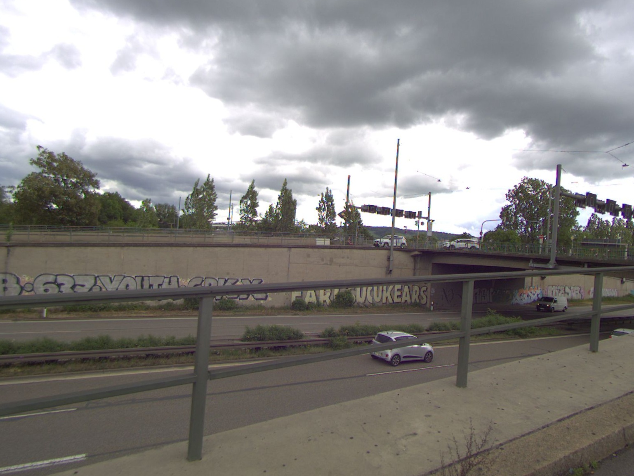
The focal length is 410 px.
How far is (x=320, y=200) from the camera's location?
183ft

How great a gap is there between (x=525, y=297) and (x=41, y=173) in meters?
65.0

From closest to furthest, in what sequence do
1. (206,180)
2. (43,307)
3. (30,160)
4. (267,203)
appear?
(43,307) → (30,160) → (206,180) → (267,203)

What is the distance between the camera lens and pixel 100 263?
29.7m

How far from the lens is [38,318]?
24.6 m

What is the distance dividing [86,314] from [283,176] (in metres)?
35.8

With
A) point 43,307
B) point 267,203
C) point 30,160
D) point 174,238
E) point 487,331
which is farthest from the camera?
point 267,203

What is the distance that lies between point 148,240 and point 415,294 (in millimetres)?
30993

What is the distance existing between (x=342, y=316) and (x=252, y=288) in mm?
8519

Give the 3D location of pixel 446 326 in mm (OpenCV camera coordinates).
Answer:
(8996, 5965, 28814)

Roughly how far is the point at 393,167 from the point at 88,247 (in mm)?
31382

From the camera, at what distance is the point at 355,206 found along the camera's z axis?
58.8 metres

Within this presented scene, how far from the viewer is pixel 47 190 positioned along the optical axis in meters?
34.4

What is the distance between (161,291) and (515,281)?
50994 mm

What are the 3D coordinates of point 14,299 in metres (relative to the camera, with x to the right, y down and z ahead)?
(-20.66, 4.07, 26.83)

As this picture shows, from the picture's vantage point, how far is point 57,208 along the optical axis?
35.6m

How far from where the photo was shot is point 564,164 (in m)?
36.4

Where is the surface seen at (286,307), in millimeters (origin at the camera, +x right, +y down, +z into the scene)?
(-2799, 6066, 36847)

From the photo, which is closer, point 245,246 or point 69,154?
point 245,246

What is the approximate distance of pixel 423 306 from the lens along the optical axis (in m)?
45.5

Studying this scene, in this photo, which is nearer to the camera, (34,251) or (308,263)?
(34,251)

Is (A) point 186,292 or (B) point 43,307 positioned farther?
(A) point 186,292

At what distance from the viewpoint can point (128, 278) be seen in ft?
101
